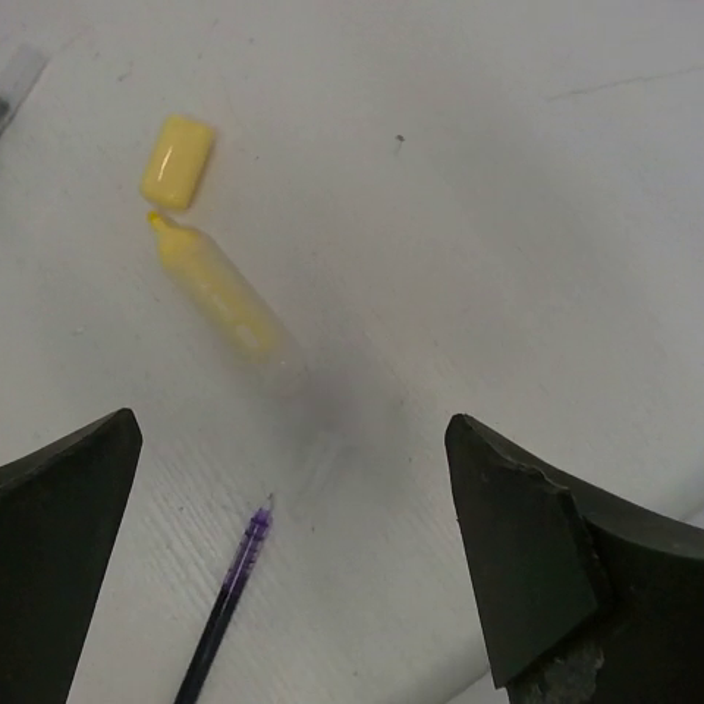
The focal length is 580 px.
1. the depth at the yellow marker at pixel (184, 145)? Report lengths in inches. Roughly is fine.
10 inches
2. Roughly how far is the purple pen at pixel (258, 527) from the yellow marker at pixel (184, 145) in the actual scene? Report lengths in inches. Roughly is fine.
7 inches
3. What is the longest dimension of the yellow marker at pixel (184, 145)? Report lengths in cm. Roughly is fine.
4 centimetres
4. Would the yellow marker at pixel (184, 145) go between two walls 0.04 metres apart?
yes
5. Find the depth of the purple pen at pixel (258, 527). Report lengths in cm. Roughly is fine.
26 centimetres
